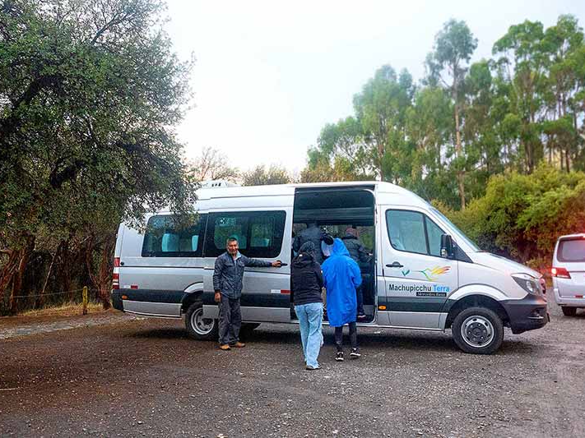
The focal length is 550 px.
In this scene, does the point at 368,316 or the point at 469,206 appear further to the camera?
the point at 469,206

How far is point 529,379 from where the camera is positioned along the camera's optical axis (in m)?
6.97

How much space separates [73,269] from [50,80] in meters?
16.0

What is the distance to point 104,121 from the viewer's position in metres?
6.52

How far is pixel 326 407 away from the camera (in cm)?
583

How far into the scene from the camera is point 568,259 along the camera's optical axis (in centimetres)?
1277

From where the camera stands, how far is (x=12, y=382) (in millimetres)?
7086

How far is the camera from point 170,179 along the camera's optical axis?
26.1 feet

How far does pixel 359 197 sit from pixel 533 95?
3959cm

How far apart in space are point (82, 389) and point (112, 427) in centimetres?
169

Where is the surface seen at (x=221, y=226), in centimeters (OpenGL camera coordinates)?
(-131, -14, -1014)

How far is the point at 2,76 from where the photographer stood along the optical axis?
19.8ft

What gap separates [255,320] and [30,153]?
15.8ft

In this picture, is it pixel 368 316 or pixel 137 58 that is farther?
pixel 368 316

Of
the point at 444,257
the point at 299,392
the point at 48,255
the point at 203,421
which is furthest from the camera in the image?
the point at 48,255

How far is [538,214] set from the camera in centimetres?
3081

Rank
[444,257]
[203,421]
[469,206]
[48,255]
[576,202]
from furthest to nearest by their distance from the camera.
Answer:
[469,206] → [576,202] → [48,255] → [444,257] → [203,421]

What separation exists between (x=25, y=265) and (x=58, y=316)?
4.20 metres

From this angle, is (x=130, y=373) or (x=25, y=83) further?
(x=130, y=373)

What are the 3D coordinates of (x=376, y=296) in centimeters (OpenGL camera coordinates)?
(137, -126, -894)

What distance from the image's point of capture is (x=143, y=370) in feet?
25.3

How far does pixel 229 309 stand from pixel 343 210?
2610mm

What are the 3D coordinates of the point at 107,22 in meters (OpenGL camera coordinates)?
(-2.51, 2.67, -7.42)
